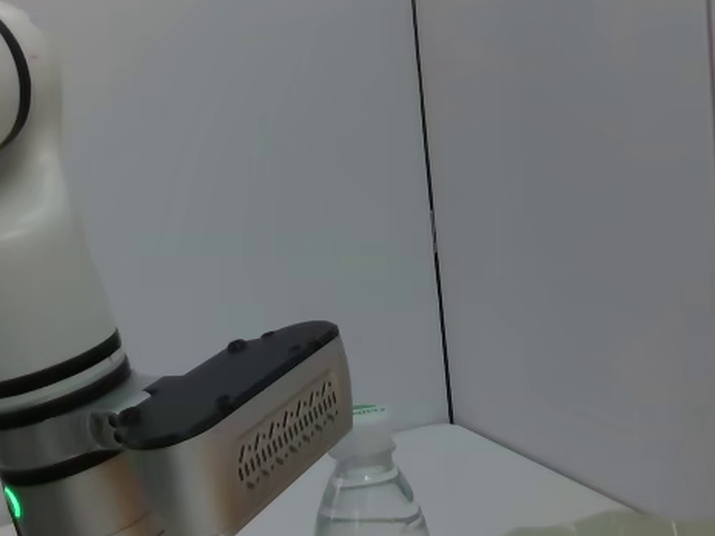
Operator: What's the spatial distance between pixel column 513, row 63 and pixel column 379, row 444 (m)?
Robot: roughly 0.464 metres
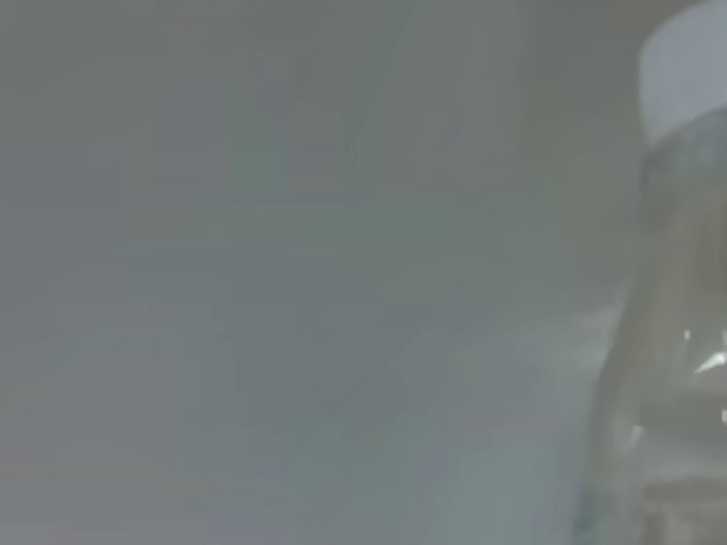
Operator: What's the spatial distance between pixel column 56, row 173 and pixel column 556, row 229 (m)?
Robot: roughly 0.086 metres
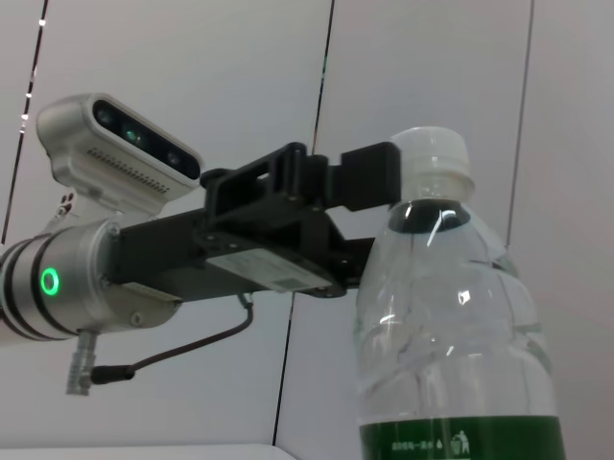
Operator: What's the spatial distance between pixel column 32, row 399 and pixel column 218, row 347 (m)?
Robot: roughly 0.242 metres
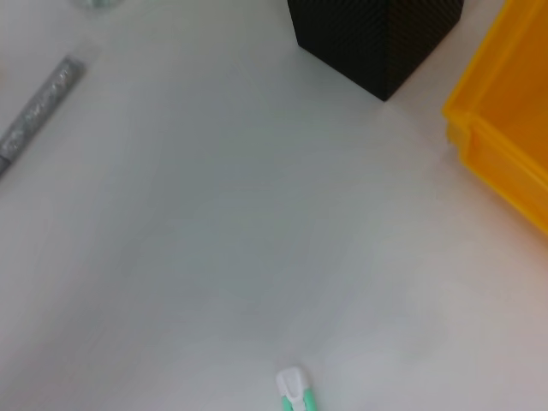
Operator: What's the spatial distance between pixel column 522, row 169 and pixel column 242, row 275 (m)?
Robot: roughly 0.151 metres
